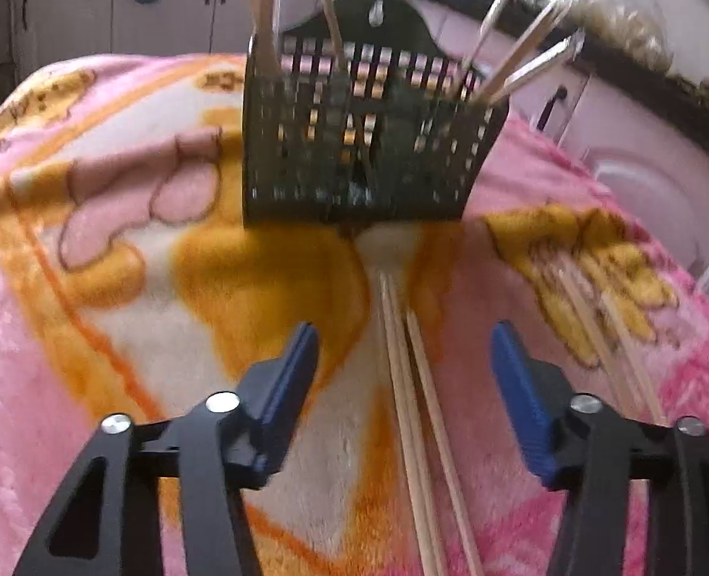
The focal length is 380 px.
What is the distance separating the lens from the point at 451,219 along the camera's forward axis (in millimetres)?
293

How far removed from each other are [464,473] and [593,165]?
0.51 metres

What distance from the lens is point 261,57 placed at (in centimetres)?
18.2

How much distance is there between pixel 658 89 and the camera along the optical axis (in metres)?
0.32

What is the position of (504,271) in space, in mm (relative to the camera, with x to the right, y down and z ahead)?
(114, -11, 274)

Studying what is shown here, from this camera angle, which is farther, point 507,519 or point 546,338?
point 546,338

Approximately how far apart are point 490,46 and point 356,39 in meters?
0.51

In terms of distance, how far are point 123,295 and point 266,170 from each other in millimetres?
119

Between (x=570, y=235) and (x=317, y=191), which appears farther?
(x=570, y=235)

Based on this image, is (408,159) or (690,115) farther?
(690,115)

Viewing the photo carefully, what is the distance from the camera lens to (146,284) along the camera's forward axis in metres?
0.21

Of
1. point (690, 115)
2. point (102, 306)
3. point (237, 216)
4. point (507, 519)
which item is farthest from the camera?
point (690, 115)

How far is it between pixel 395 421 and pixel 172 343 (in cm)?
12.2

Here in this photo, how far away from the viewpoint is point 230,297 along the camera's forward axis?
0.21 metres

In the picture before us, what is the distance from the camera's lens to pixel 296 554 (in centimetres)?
13.2

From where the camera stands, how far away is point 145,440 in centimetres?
7.2

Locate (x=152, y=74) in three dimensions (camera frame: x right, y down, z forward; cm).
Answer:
(-29.2, -27.9, 41.5)

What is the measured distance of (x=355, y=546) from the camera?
13.8 cm

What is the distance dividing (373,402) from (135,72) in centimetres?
53.6

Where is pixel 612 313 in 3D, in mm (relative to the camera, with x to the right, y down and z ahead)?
(205, 27, 257)

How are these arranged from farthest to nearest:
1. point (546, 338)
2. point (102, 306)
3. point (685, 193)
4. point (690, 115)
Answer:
point (685, 193) → point (690, 115) → point (546, 338) → point (102, 306)

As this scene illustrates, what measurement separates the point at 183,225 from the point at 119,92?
292mm

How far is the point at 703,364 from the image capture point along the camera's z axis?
0.764ft
